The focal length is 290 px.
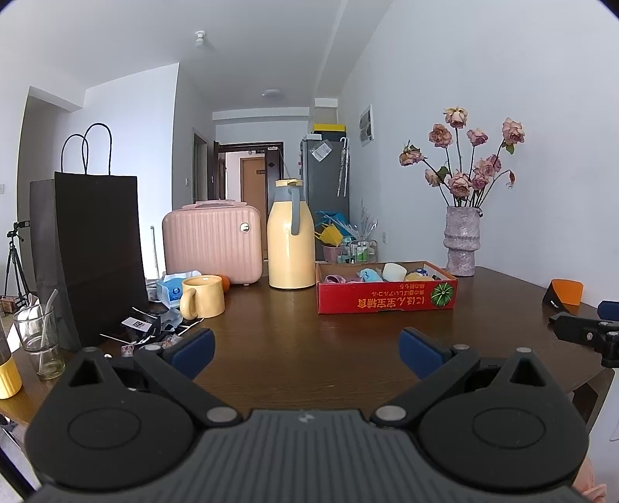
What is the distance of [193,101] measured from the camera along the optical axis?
323.2cm

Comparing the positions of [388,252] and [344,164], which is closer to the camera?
[388,252]

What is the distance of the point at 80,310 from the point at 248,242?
51.7cm

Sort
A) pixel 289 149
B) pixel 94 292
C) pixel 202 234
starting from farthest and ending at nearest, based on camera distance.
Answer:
pixel 289 149, pixel 202 234, pixel 94 292

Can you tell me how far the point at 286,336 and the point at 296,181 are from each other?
452 mm

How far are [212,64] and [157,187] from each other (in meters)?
1.59

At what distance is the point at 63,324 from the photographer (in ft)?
1.23

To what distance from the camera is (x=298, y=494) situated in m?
0.04

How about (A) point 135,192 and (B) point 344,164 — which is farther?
(B) point 344,164

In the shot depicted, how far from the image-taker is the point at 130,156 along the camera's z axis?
103.71 inches

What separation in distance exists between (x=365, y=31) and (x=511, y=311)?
2.61 m

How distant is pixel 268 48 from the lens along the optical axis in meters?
2.47

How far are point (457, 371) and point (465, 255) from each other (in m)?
0.96

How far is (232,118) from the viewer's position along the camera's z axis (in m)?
4.49

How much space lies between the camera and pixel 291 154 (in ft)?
16.15

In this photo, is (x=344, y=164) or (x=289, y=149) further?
(x=289, y=149)

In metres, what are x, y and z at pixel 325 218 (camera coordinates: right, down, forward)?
(0.190, -0.450, 3.221)

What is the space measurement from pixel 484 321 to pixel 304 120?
503.5 cm

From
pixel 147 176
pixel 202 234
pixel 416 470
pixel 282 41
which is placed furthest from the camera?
pixel 147 176

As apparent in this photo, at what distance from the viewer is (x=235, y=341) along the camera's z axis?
1.652 feet

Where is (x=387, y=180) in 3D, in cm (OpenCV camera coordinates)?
(62.8, -61.0, 217.1)

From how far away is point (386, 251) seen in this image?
2.31 m

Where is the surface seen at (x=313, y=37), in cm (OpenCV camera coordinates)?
(4.9, -218.9, 225.5)
